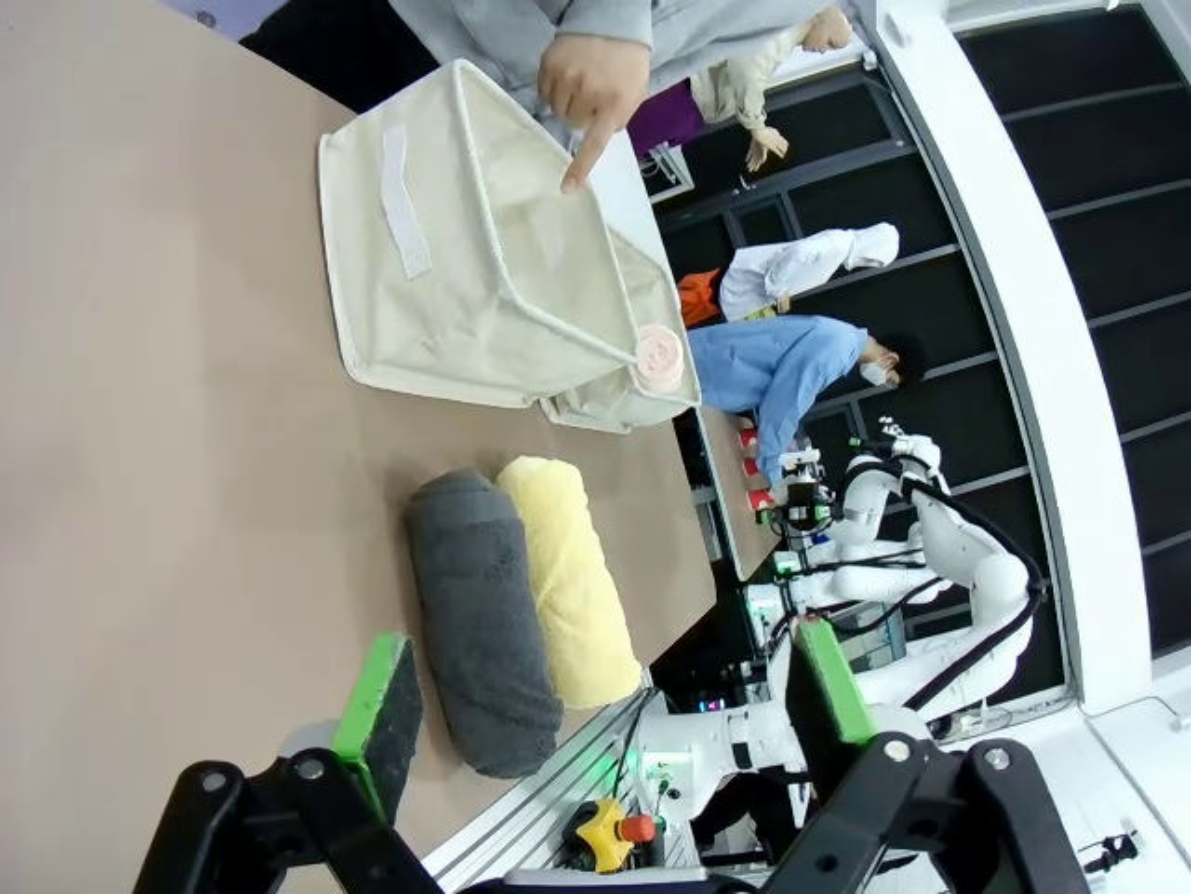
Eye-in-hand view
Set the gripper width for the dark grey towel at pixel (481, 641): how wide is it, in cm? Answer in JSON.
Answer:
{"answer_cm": 7.7}
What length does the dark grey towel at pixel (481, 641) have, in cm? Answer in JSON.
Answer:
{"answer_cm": 20.7}
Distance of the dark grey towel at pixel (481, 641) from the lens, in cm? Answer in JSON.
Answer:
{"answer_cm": 42.4}
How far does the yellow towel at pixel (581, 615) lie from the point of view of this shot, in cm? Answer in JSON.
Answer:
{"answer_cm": 55.5}
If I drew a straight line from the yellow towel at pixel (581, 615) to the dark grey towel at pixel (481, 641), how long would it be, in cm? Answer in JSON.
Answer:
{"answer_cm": 14.6}
